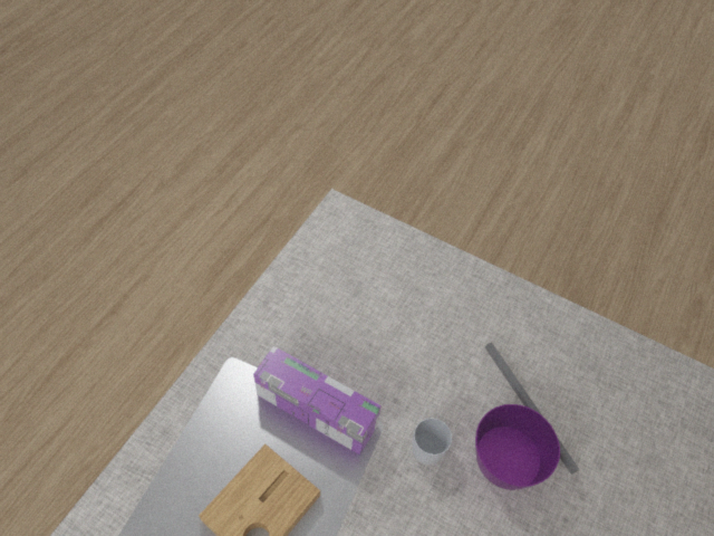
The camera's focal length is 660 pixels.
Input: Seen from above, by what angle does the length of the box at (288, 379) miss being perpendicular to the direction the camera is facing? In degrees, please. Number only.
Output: 30
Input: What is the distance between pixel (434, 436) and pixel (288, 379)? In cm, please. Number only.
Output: 24.6
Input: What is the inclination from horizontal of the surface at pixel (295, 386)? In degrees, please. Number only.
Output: 0
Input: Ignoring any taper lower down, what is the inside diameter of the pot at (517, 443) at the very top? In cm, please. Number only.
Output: 12.0
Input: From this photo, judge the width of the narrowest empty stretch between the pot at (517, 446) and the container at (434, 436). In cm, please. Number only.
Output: 3.4
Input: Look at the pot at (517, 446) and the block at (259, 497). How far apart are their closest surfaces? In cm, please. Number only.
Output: 23.3
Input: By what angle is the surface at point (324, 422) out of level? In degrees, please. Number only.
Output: 90
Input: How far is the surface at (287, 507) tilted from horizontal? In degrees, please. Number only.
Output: 0
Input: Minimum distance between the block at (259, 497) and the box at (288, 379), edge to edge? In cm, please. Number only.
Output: 6.5
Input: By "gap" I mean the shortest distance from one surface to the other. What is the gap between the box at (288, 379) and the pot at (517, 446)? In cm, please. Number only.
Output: 14.4
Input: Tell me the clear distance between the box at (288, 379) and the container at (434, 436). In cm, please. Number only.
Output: 5.7
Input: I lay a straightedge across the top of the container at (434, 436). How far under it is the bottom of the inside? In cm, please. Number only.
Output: 5.0
